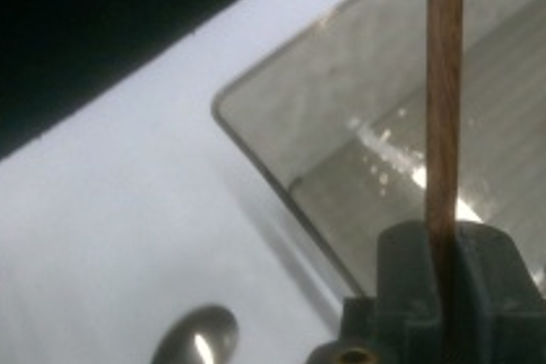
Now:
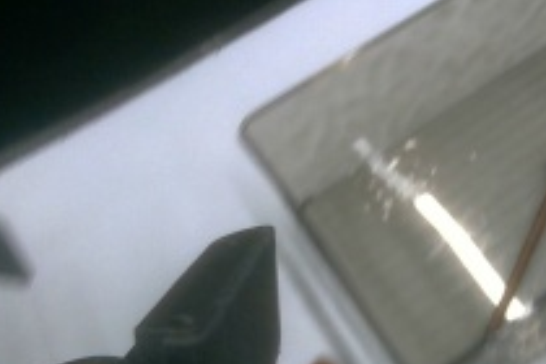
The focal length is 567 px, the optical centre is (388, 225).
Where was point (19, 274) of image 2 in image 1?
out of view
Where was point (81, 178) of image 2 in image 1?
[60, 176]
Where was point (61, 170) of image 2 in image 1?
[38, 170]
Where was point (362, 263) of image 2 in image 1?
[359, 243]
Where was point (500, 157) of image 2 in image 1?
[499, 118]
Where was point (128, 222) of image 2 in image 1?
[111, 219]
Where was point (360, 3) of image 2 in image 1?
out of view
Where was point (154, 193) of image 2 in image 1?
[136, 187]
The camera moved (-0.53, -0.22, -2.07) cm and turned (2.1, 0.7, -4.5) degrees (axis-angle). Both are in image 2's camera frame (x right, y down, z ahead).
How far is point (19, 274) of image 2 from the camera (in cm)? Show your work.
Match in image 1: out of view, so can't triangulate
Depth by eye ≈ 20.0 cm
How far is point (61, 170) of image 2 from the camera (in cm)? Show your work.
Match in image 1: (38, 170)
Lens distortion: small
Without the rotation = (38, 170) rotated by (-2.1, -0.7, 4.5) degrees = (34, 163)
Shift in x = 34 - 61 = -27 px
Pixels from centre = 34 - 388 = -354 px
Depth = (focal length * move right - pixels from centre * move ahead) / shift = (567 * (-0.53) - (-354) * (-2.07)) / (-27) = (-300.51 - 732.78) / (-27) = -1033.29 / (-27) = 38.3 cm
